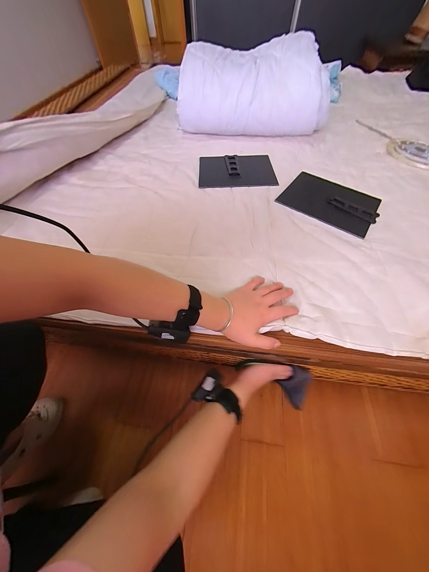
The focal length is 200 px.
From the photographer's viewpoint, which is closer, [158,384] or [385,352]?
[385,352]

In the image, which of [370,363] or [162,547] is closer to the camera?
[162,547]

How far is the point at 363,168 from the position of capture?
66.0cm

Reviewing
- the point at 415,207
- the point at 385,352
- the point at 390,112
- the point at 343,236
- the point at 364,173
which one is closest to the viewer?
the point at 385,352

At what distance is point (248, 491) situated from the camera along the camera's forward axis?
1.754 feet

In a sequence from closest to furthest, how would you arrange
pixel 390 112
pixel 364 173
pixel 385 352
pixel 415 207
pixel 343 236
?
pixel 385 352
pixel 343 236
pixel 415 207
pixel 364 173
pixel 390 112

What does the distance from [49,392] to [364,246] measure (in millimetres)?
995

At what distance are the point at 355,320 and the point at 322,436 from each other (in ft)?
1.55

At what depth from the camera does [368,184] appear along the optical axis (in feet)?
2.02

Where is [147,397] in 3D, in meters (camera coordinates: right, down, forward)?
(-0.227, 0.378, 0.678)

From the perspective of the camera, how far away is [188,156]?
72.1cm

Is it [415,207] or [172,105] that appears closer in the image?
[415,207]

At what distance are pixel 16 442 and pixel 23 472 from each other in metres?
0.07

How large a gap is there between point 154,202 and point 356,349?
0.60m

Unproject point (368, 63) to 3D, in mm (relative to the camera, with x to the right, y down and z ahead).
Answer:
(1104, -1595, 1431)

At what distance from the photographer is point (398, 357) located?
13.30 inches

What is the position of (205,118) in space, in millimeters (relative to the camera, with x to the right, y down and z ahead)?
(-32, -614, 732)

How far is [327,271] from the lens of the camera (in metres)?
0.42

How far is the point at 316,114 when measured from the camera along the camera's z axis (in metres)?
0.69

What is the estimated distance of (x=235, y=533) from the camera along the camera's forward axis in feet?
1.64

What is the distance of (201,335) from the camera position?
1.216ft

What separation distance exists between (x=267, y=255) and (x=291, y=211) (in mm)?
168

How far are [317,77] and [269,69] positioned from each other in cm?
16.2
